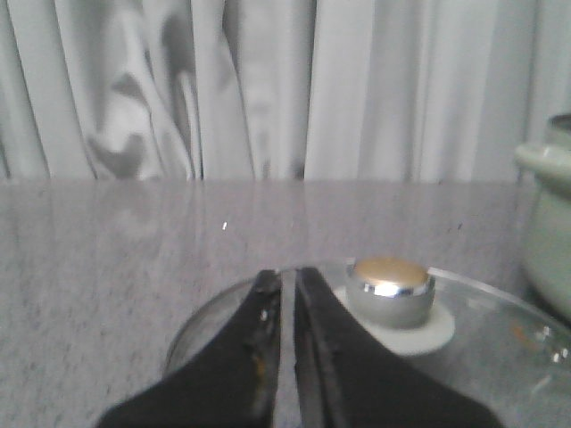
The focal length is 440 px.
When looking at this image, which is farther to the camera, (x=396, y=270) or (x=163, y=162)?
(x=163, y=162)

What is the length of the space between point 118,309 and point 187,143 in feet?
1.346

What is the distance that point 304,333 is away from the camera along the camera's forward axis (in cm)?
9.3

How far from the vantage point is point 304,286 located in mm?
103

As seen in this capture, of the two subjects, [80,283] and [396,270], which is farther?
[80,283]

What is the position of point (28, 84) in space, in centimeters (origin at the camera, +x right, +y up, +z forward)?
(-37.4, 16.3, 64.7)

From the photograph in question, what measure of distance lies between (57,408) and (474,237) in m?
0.396

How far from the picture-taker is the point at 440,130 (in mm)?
667

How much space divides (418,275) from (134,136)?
0.538 meters

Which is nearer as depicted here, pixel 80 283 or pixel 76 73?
pixel 80 283

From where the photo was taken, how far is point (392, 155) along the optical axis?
0.683 meters

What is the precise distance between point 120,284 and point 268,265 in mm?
122

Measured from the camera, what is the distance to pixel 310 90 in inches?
26.16

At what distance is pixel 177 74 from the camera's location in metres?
0.667

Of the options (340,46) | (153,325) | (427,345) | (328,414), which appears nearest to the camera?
(328,414)

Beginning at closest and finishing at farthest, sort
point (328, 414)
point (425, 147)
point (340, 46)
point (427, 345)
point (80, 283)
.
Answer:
point (328, 414) < point (427, 345) < point (80, 283) < point (340, 46) < point (425, 147)

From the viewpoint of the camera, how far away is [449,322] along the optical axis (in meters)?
0.241

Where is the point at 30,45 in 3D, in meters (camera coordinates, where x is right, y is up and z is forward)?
(-0.361, 0.214, 0.628)

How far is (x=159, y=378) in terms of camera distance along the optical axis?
24.9cm

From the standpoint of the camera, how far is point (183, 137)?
0.689 meters

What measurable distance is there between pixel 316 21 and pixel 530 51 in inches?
12.14

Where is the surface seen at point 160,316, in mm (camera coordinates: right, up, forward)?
(-88, -84, 310)

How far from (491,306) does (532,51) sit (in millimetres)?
472
